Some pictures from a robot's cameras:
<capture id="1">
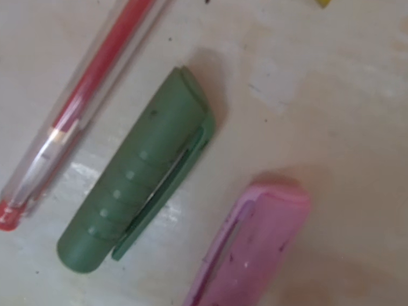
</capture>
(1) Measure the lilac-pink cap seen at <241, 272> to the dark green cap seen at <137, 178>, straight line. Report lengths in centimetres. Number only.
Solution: 3.4
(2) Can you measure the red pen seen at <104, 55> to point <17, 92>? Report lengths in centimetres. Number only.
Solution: 2.9
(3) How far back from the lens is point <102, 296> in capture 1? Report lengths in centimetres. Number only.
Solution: 11.3
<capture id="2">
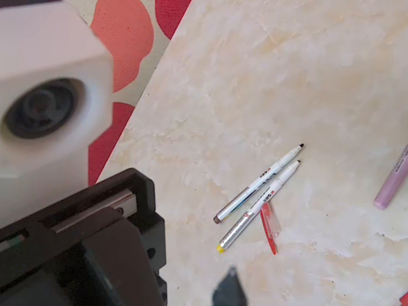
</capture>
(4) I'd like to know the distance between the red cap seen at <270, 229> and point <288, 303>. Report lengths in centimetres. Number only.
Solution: 7.1
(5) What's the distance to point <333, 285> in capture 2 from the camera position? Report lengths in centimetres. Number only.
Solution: 30.7
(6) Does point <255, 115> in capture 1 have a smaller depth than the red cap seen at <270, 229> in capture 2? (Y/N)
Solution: Y
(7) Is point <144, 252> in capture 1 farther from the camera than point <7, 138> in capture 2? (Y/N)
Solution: Y
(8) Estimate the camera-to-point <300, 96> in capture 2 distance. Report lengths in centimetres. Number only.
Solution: 41.2
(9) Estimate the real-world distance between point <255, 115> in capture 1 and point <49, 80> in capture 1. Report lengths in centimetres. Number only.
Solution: 5.6
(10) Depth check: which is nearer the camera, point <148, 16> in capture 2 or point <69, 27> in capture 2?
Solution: point <69, 27> in capture 2
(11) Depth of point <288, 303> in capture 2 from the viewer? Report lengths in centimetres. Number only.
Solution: 33.0
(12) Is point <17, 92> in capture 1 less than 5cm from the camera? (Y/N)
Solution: N
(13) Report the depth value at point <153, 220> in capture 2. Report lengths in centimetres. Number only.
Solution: 17.1
